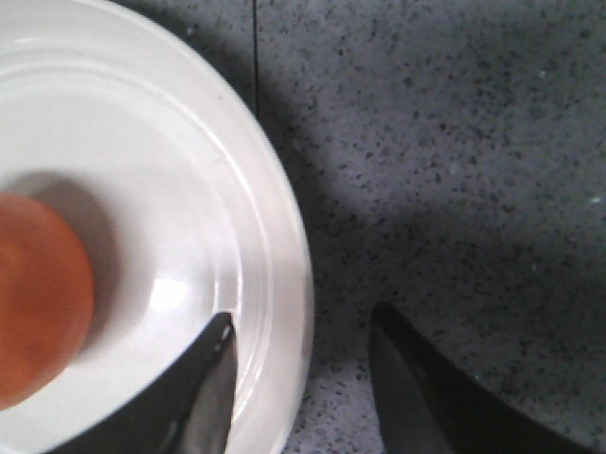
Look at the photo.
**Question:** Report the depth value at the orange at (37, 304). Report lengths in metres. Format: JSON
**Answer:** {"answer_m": 0.140}

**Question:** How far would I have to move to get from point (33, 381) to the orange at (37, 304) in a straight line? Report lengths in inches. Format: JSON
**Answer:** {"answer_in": 1.0}

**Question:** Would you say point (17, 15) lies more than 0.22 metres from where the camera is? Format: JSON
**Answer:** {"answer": false}

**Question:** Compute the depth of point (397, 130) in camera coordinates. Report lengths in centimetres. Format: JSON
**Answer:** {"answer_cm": 16.2}

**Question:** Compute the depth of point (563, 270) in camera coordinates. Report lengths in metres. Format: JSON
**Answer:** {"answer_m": 0.155}

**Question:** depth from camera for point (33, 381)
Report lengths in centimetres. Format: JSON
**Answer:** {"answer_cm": 14.4}

